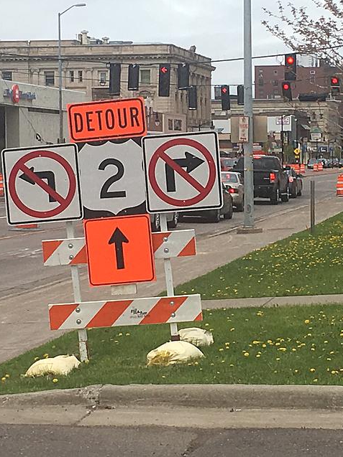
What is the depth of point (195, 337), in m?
8.758
